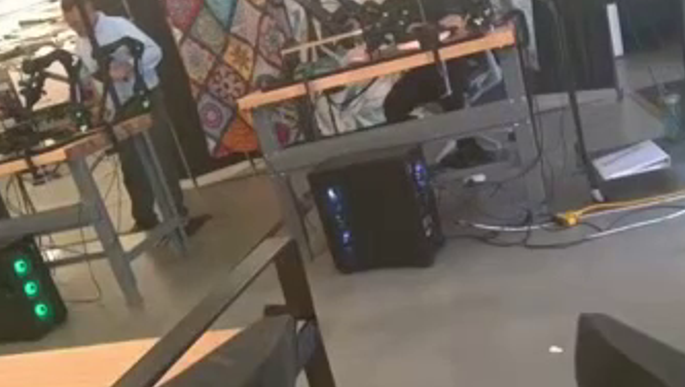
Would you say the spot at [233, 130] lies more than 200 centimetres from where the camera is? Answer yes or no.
yes

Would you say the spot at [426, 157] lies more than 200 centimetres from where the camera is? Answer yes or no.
yes

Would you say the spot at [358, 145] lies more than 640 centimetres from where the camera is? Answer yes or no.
no

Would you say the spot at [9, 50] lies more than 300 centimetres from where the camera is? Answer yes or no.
yes

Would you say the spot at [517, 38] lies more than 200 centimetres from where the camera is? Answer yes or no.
yes

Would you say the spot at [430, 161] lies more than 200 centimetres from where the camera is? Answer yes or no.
yes

